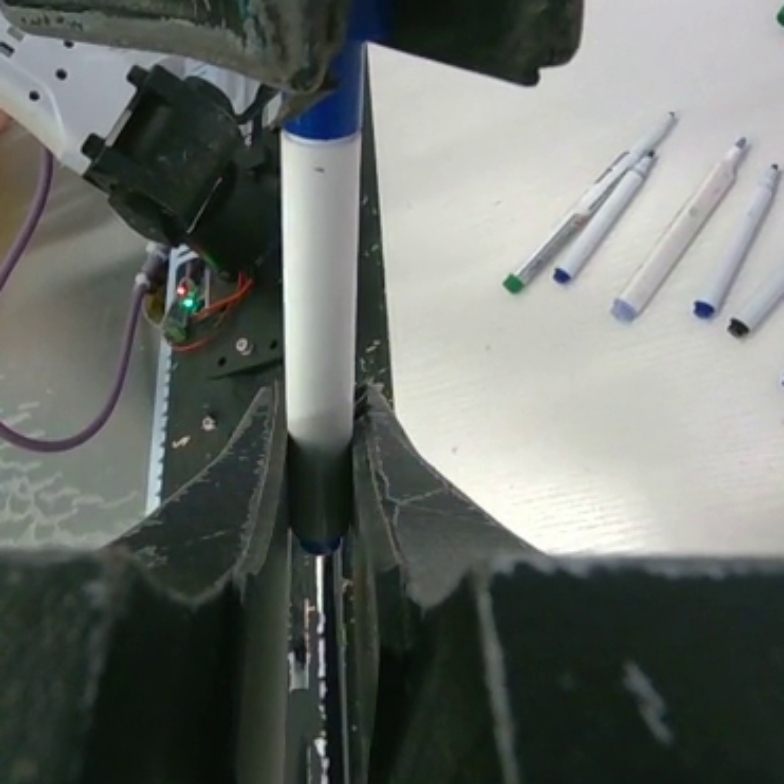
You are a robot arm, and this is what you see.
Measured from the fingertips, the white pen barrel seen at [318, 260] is 54 mm away.
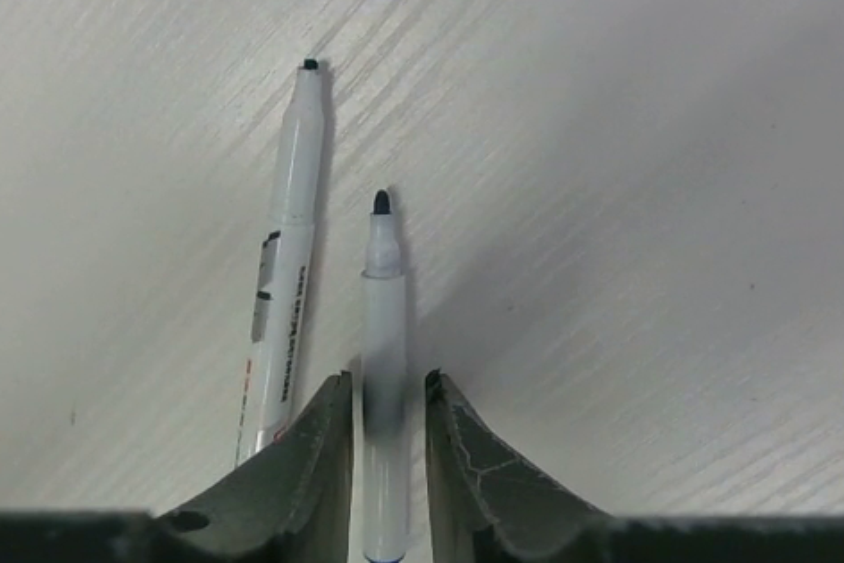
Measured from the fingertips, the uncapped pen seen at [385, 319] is 15 mm away.
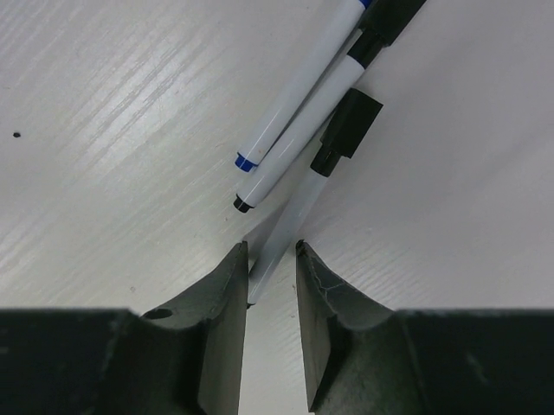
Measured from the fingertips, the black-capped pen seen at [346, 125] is 60 mm away.
